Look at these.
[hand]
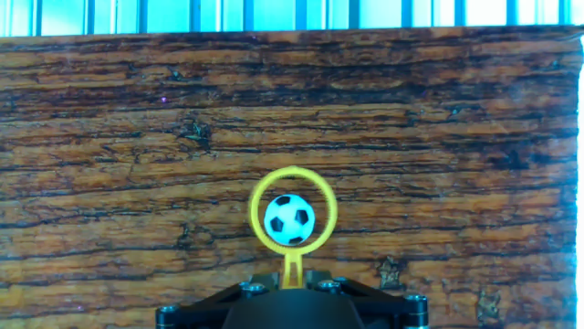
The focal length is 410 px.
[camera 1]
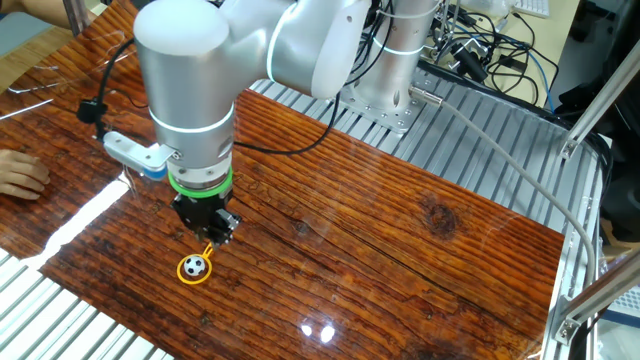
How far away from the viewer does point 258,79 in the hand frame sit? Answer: 31.0 cm
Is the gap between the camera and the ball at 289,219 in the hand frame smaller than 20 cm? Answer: no
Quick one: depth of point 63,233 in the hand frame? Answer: 30.7 cm
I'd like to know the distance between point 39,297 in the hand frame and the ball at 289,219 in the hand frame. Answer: 19.9 cm
